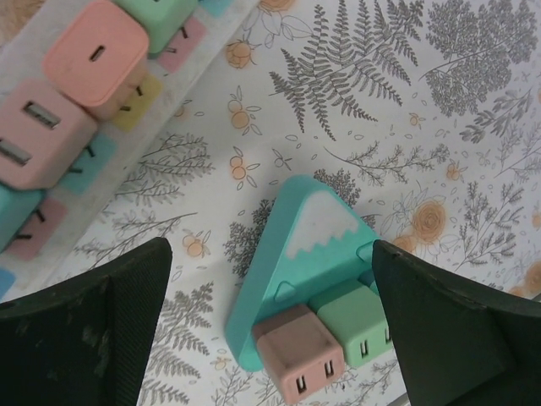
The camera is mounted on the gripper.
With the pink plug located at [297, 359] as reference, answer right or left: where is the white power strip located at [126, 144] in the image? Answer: left
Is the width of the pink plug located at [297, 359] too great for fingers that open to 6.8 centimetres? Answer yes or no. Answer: no
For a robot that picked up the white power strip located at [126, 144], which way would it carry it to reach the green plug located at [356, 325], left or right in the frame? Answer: right
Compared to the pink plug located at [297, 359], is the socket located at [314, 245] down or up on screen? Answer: up
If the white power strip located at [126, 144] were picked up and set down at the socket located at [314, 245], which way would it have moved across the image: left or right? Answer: right
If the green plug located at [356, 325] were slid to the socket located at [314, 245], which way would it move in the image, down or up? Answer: up
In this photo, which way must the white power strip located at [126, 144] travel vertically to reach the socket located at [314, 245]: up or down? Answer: down
